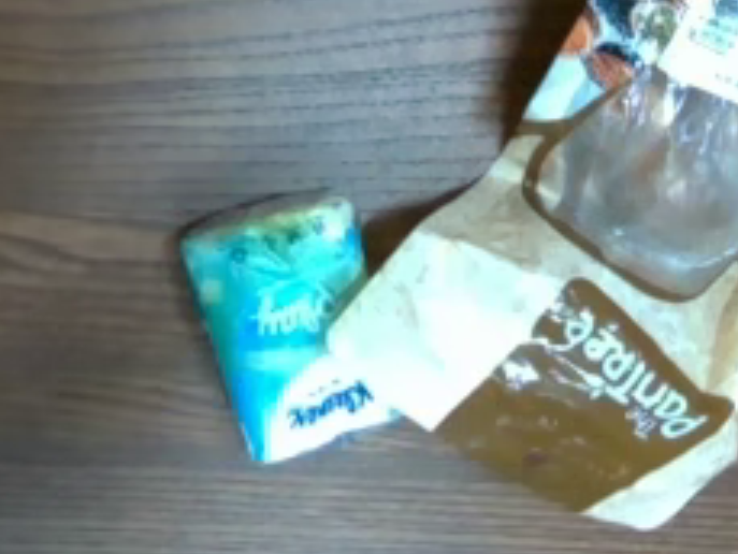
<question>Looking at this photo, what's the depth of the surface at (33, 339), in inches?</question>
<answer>13.0 inches</answer>
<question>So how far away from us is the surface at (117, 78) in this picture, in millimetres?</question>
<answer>323 millimetres</answer>
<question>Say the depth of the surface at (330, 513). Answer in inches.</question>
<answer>14.1 inches</answer>
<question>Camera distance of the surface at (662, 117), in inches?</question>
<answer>11.9 inches</answer>
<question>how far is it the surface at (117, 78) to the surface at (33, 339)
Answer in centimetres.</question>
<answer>8.6 centimetres</answer>
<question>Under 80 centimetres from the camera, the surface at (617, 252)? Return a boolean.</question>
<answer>True</answer>
